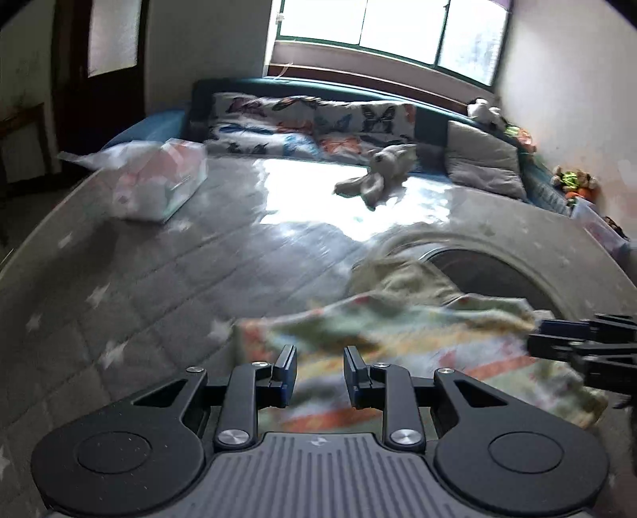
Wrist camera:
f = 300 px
How much distance separates the camera from the grey star-quilted table cover at (139, 287)?
(A) 39 centimeters (B) 8 centimeters (C) 13 centimeters (D) 23 centimeters
-> D
How much distance separates the camera from the dark round inset at (490, 275)?
(A) 33 centimeters (B) 136 centimeters (C) 67 centimeters
-> A
How much distance separates the camera from the tissue pack at (159, 183)?
(A) 56 centimeters (B) 14 centimeters (C) 114 centimeters (D) 28 centimeters
-> D
How much distance separates the camera from the white stuffed rabbit at (374, 175)?
(A) 43 centimeters (B) 12 centimeters (C) 81 centimeters (D) 22 centimeters
-> A
How much distance separates the camera from the spot at (523, 70)?
(A) 328 centimeters (B) 84 centimeters (C) 166 centimeters
-> C
How much distance separates the camera from the butterfly-print cushions at (311, 124)?
(A) 147 centimeters (B) 96 centimeters
-> A
Between the spot at (366, 348) and the spot at (523, 70), how far is it?
(A) 300 centimeters (B) 809 centimeters (C) 493 centimeters (D) 1329 centimeters
-> A
